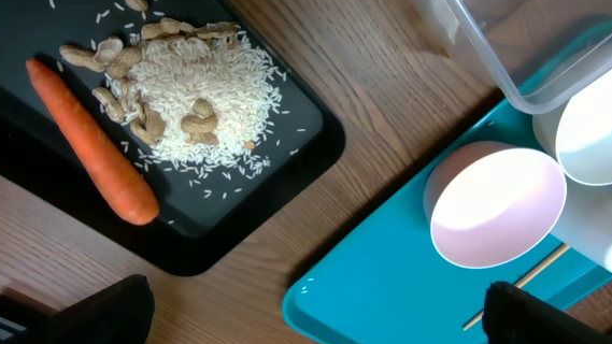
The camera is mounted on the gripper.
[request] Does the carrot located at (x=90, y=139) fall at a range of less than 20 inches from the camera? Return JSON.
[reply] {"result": true}
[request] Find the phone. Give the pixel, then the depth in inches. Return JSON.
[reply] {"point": null, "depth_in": null}
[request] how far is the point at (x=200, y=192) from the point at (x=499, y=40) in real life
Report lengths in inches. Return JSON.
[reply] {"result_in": 10.8}
